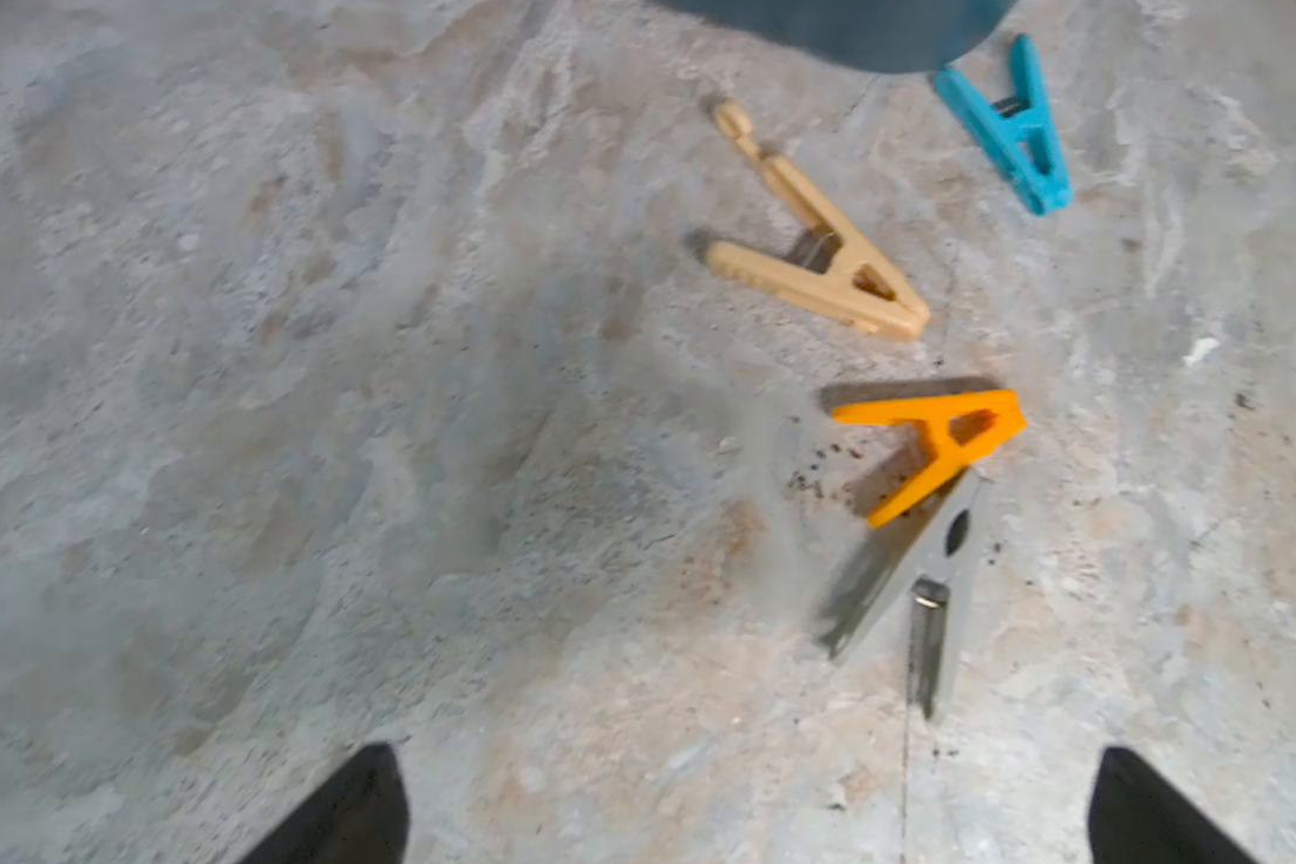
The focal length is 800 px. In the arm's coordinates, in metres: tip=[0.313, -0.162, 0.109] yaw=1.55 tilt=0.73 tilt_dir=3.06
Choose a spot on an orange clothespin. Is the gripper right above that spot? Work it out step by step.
Orange clothespin: pixel (937, 440)
Going straight down, the gripper lands at: (725, 652)
Offset right in the image ≈ 0.053 m
Offset up in the image ≈ 0.047 m
Image right, in the arm's axes = (cos(yaw), sin(yaw)) = (cos(1.55), sin(1.55)) = (0.021, 1.000)
Image up, in the arm's axes = (-sin(yaw), cos(yaw)) = (-1.000, 0.021)
Move = offset right × image right + offset up × image up = 0.053 × (0.021, 1.000) + 0.047 × (-1.000, 0.021) = (-0.046, 0.054) m
Target = tip + move = (0.313, -0.162) + (-0.046, 0.054) = (0.267, -0.108) m
Distance to move = √((-0.046)² + 0.054²) = 0.071 m
Lined up (within 0.02 m)? 0.071 ≥ 0.02, so no
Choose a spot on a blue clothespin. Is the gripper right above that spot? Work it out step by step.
Blue clothespin: pixel (1008, 130)
Going straight down, the gripper lands at: (725, 652)
Offset right in the image ≈ 0.077 m
Offset up in the image ≈ 0.127 m
Image right, in the arm's axes = (cos(yaw), sin(yaw)) = (cos(1.55), sin(1.55)) = (0.021, 1.000)
Image up, in the arm's axes = (-sin(yaw), cos(yaw)) = (-1.000, 0.021)
Move = offset right × image right + offset up × image up = 0.077 × (0.021, 1.000) + 0.127 × (-1.000, 0.021) = (-0.125, 0.080) m
Target = tip + move = (0.313, -0.162) + (-0.125, 0.080) = (0.188, -0.082) m
Distance to move = √((-0.125)² + 0.080²) = 0.148 m
Lined up (within 0.02 m)? 0.148 ≥ 0.02, so no
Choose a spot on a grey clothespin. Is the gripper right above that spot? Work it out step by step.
Grey clothespin: pixel (914, 587)
Going straight down, the gripper lands at: (725, 652)
Offset right in the image ≈ 0.046 m
Offset up in the image ≈ 0.014 m
Image right, in the arm's axes = (cos(yaw), sin(yaw)) = (cos(1.55), sin(1.55)) = (0.021, 1.000)
Image up, in the arm's axes = (-sin(yaw), cos(yaw)) = (-1.000, 0.021)
Move = offset right × image right + offset up × image up = 0.046 × (0.021, 1.000) + 0.014 × (-1.000, 0.021) = (-0.013, 0.046) m
Target = tip + move = (0.313, -0.162) + (-0.013, 0.046) = (0.300, -0.116) m
Distance to move = √((-0.013)² + 0.046²) = 0.048 m
Lined up (within 0.02 m)? 0.048 ≥ 0.02, so no
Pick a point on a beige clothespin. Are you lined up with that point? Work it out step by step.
Beige clothespin: pixel (836, 270)
Going straight down, the gripper lands at: (725, 652)
Offset right in the image ≈ 0.027 m
Offset up in the image ≈ 0.087 m
Image right, in the arm's axes = (cos(yaw), sin(yaw)) = (cos(1.55), sin(1.55)) = (0.021, 1.000)
Image up, in the arm's axes = (-sin(yaw), cos(yaw)) = (-1.000, 0.021)
Move = offset right × image right + offset up × image up = 0.027 × (0.021, 1.000) + 0.087 × (-1.000, 0.021) = (-0.086, 0.029) m
Target = tip + move = (0.313, -0.162) + (-0.086, 0.029) = (0.227, -0.133) m
Distance to move = √((-0.086)² + 0.029²) = 0.091 m
Lined up (within 0.02 m)? 0.091 ≥ 0.02, so no
